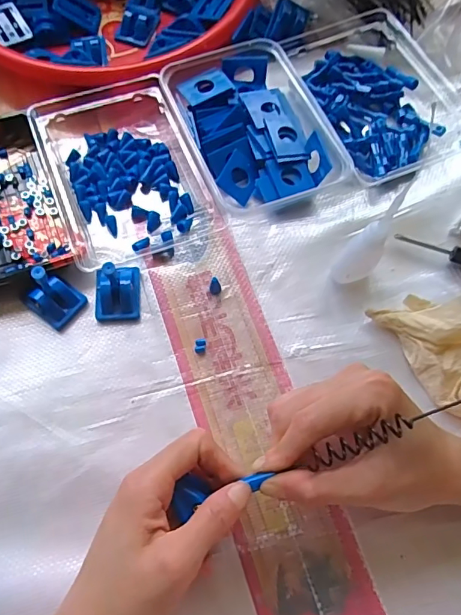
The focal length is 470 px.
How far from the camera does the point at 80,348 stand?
1.134ft

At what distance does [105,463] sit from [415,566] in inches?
8.23

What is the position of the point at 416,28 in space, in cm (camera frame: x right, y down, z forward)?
(17.4, -26.0, 47.4)

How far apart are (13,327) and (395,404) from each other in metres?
0.28

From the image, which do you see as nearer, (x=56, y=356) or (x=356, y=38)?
(x=56, y=356)

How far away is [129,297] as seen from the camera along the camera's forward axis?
35.3cm

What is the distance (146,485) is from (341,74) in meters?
0.41

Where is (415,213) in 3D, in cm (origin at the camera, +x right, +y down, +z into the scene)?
(15.1, -7.7, 40.5)

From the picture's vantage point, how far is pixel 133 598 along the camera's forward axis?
0.21 m

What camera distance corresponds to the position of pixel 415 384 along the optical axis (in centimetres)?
34.9

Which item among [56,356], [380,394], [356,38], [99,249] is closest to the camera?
[380,394]

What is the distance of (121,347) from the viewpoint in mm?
348

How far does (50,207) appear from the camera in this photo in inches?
15.63

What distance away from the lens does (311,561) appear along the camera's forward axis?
291mm

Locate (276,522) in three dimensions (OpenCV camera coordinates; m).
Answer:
(0.030, 0.140, 0.299)

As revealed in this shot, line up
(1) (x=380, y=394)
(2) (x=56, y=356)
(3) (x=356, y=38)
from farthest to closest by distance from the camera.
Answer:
(3) (x=356, y=38) → (2) (x=56, y=356) → (1) (x=380, y=394)

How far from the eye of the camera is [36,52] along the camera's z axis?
0.47 m

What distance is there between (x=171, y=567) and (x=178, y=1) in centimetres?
51.8

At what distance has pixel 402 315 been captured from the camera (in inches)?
13.95

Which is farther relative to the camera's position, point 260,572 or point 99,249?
point 99,249

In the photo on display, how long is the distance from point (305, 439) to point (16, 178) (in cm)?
32.9

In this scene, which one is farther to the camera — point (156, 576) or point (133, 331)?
point (133, 331)

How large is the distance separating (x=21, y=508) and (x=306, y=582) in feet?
0.62
